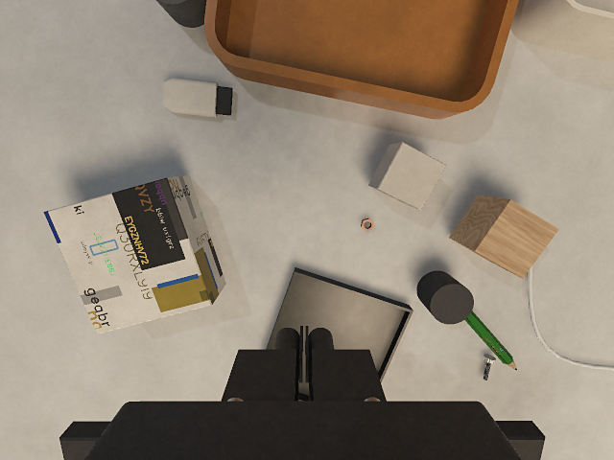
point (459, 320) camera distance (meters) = 0.26
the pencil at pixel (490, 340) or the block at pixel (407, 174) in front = block
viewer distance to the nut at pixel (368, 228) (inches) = 11
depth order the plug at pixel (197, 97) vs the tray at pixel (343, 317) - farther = tray
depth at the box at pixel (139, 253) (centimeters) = 23
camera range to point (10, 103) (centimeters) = 25
